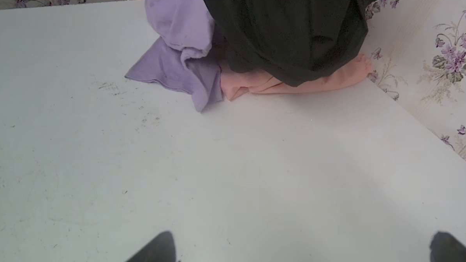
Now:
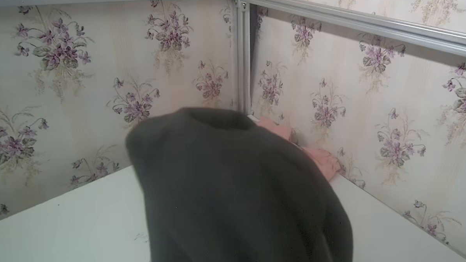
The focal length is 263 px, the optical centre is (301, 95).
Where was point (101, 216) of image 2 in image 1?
[53, 50]
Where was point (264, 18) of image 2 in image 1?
out of view
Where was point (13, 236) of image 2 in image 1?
out of view
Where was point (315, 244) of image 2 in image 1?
on the gripper
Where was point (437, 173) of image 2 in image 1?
out of view
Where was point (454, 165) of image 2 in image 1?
out of view
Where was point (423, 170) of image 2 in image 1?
out of view
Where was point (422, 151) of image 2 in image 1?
out of view
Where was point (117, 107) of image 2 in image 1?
out of view
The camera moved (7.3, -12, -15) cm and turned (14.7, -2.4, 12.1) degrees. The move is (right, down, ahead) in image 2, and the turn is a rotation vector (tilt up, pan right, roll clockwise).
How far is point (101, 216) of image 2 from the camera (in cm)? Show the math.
Match in image 1: (53, 50)
Lens distortion: small, but non-square pixels can throw off triangulation
Depth by eye ~ 53.4 cm
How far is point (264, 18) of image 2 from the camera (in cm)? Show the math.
Match in image 1: out of view, so can't triangulate
Depth by eye ~ 85.2 cm
